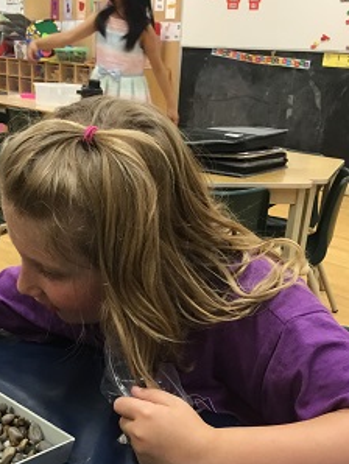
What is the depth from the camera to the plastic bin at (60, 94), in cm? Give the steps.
Opposite edges: (34, 96), (80, 96)
True span across the view ≈ 29.8 cm
Span in pixels = 80 − 34 = 46 px
Focal length ≈ 700 px
Distance = focal length × true span / span in pixels = 700 × 29.8 / 46 = 453.5 cm
